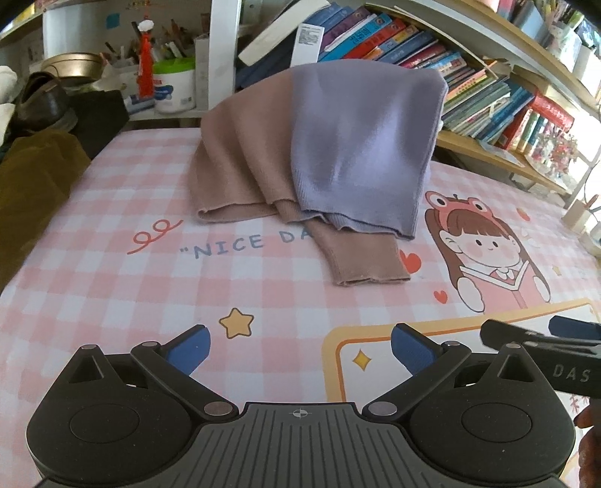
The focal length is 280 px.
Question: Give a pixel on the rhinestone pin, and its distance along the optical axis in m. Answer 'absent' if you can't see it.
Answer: absent

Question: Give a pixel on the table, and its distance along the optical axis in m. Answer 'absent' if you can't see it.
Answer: (113,278), 0.203 meters

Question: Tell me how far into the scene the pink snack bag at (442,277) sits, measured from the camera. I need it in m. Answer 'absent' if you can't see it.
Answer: absent

